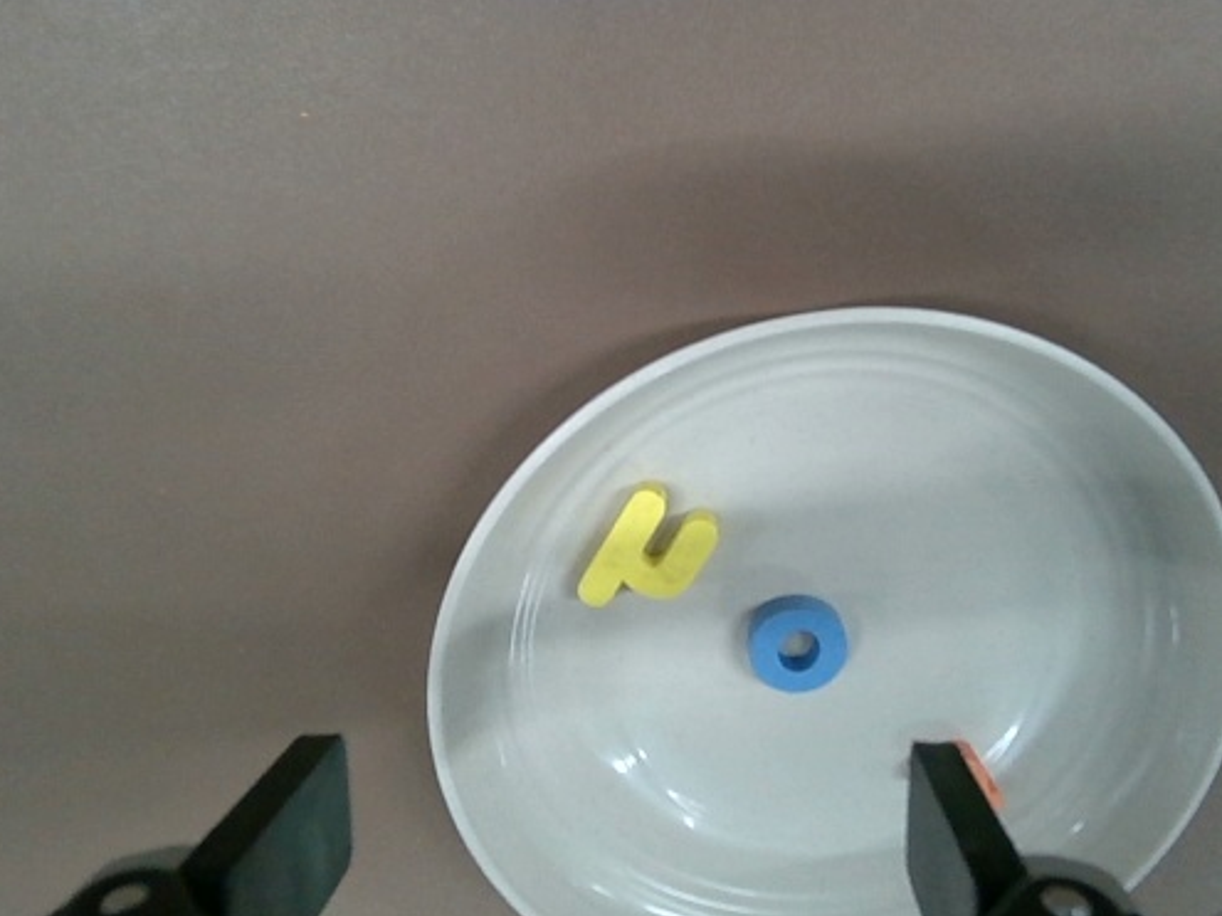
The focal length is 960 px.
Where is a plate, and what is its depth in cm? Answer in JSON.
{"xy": [1015, 541], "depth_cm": 24.1}
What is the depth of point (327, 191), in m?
0.212
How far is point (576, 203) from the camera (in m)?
0.215
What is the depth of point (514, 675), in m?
0.237
